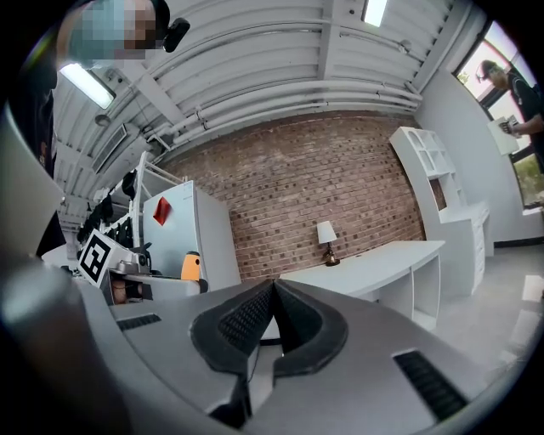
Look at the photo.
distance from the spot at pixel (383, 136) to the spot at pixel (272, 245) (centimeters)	209
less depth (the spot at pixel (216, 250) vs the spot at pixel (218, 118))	spot at pixel (216, 250)
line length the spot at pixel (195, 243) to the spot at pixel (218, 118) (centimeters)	150
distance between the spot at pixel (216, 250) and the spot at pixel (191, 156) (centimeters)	151
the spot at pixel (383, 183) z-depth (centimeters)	120
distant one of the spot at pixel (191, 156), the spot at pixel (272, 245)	spot at pixel (191, 156)
